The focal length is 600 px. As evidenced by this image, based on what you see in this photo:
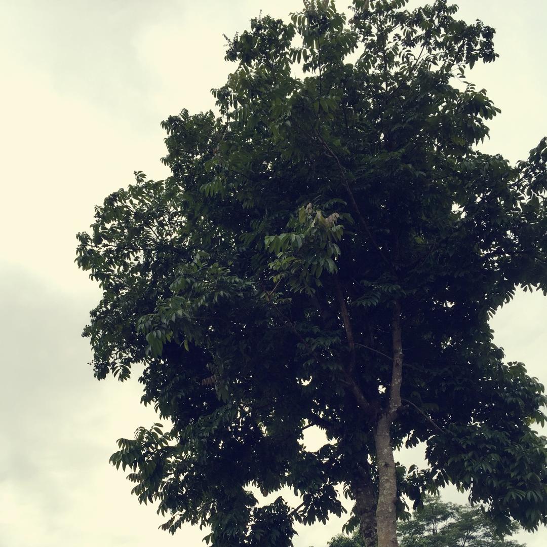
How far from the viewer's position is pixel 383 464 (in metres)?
13.7

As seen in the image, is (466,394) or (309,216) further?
(466,394)

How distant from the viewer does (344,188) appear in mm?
13984

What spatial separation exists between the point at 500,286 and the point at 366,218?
3511 mm

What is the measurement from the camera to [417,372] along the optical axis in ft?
50.3

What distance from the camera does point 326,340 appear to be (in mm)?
13523

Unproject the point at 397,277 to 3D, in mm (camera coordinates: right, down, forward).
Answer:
(3023, 92, 14594)

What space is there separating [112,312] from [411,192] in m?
8.63

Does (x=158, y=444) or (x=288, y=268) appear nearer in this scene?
(x=288, y=268)

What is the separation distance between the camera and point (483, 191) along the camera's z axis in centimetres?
1357

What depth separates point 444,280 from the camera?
1444 centimetres

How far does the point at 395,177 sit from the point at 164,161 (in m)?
6.90

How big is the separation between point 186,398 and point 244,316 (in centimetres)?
401

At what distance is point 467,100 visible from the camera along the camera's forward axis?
1335 centimetres

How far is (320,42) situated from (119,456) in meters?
10.6

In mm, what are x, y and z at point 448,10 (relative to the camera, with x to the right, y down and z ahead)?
(4528, -6775, 15484)

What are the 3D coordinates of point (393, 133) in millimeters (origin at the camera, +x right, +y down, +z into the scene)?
(2906, -3383, 14500)

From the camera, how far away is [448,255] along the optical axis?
45.9 ft

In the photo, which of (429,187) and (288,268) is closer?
(288,268)

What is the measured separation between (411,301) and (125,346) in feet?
26.6

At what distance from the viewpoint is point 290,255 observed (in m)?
11.7
